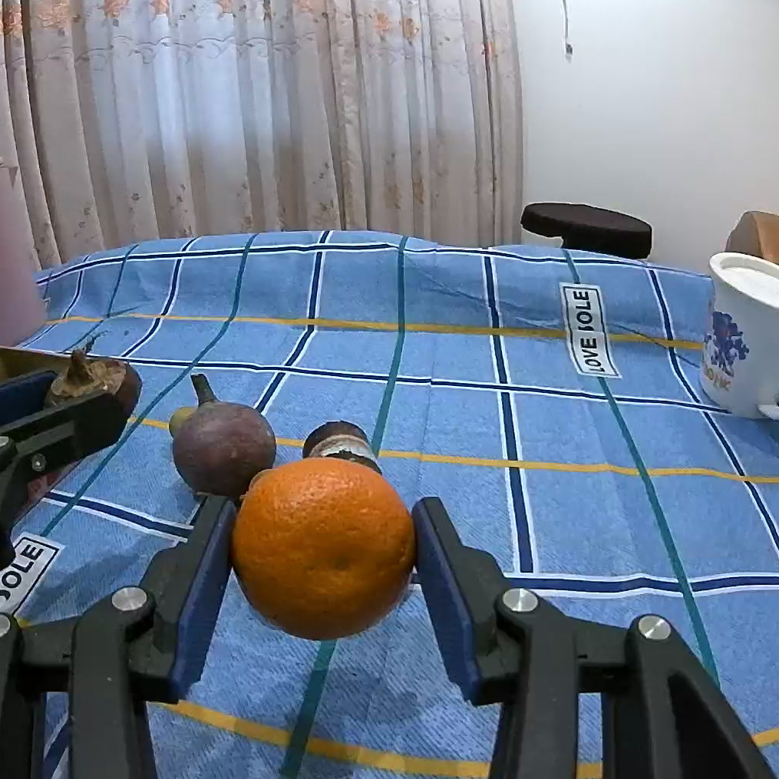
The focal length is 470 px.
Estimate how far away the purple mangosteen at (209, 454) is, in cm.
22.8
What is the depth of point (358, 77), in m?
1.335
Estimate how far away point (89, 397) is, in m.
0.138
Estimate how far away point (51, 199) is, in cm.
93.6
